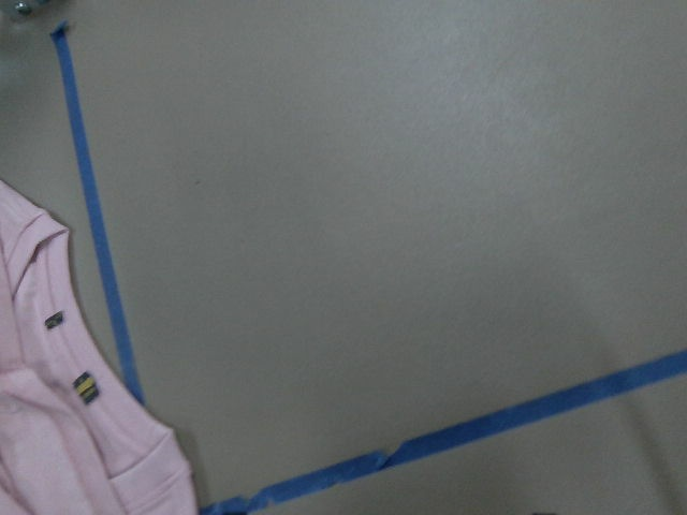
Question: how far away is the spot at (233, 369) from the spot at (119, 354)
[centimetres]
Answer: 7.6cm

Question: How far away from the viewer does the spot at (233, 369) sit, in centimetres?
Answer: 28.1cm

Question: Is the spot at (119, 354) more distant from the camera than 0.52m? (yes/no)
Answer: no

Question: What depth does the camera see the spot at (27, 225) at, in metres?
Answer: 0.336m

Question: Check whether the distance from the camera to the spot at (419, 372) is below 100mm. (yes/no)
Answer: no

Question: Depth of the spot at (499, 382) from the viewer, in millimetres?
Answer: 245mm

